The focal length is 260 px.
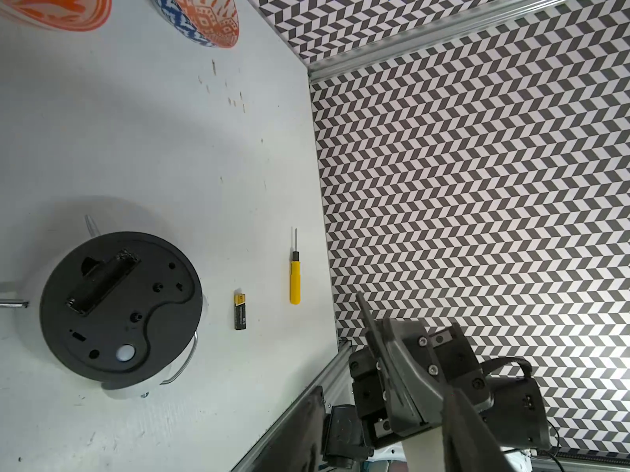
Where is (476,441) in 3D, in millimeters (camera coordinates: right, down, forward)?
(41, 49, 59)

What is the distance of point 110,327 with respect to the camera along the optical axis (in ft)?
0.80

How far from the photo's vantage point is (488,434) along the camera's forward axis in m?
0.06

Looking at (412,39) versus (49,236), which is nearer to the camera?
(49,236)

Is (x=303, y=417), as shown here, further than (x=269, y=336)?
No

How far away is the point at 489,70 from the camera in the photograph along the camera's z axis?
588mm

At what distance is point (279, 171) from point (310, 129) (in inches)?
9.95

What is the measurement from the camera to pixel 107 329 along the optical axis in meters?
0.24

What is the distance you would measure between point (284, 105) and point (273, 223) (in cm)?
28.5

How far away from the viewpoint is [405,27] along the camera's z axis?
643 mm

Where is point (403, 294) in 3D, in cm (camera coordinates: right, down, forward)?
(25.0, 15.5, 70.2)

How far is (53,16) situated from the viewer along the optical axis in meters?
0.26

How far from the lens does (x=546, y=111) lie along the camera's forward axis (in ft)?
1.77

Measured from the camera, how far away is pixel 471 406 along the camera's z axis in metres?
0.07

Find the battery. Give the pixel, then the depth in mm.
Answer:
(239,312), 432 mm

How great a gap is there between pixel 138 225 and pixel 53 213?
67mm

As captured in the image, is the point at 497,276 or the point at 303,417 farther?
the point at 497,276

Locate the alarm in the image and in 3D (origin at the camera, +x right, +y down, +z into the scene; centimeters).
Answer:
[123,310], at (-16.2, 6.2, 25.5)

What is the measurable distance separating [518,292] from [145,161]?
0.76 m
